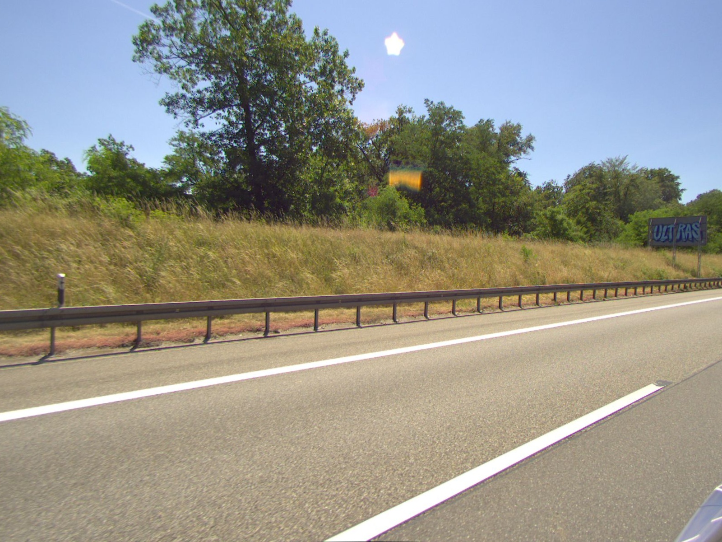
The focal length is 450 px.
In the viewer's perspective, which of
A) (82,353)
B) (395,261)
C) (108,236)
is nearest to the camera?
(82,353)

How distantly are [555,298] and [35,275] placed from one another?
1760 cm

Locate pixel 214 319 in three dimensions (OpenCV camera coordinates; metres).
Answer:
(-3.50, 1.10, 10.79)

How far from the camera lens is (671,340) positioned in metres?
9.00

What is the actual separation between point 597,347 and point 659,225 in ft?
130

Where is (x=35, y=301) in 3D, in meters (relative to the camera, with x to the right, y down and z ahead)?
(-6.60, 0.58, 9.23)

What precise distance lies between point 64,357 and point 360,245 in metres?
11.1

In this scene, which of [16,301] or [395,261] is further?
[395,261]

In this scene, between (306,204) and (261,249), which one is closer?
(261,249)

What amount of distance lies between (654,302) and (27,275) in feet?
69.0

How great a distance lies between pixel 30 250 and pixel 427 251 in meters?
13.7

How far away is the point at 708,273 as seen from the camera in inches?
1544

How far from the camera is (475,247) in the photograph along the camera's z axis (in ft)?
71.9

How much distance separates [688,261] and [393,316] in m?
40.5

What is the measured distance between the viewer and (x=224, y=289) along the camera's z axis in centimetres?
1184

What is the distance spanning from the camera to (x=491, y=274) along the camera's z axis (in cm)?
1935

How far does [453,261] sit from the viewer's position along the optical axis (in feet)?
64.3

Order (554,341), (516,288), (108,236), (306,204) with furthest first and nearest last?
(306,204) → (516,288) → (108,236) → (554,341)

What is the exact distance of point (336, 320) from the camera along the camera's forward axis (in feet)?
38.3

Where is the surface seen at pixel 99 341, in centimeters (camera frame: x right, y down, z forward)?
(-481, 124, 835)

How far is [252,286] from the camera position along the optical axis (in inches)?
494

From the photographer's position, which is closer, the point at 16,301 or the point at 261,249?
the point at 16,301

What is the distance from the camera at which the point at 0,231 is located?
1080cm
